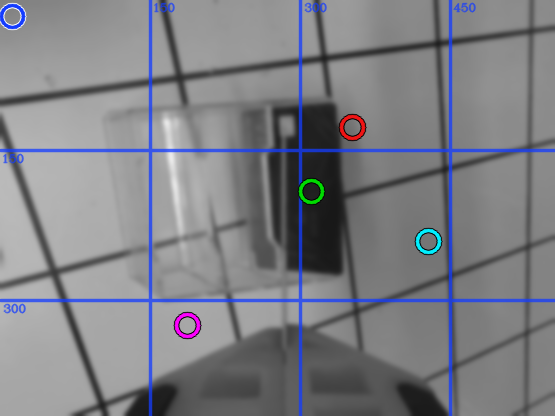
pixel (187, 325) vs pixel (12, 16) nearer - Pixel (12, 16).
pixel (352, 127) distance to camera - 10 inches.
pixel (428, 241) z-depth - 12 inches.
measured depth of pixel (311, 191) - 8 inches.
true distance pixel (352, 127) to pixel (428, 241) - 5 inches.
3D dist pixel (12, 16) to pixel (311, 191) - 7 inches.
